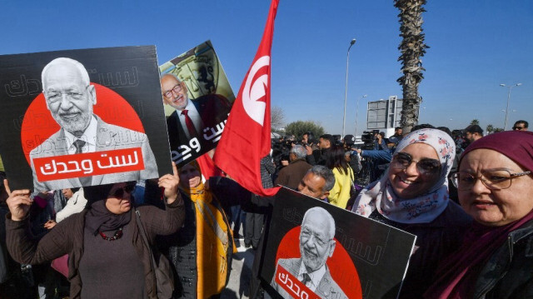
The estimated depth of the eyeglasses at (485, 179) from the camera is 0.619 metres.
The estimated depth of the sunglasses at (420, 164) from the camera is 0.822 metres.
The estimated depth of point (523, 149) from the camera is 0.597 metres.
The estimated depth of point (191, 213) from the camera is 1.183 metres.
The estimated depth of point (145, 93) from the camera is 0.844 metres.
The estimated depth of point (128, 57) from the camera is 0.825 metres.
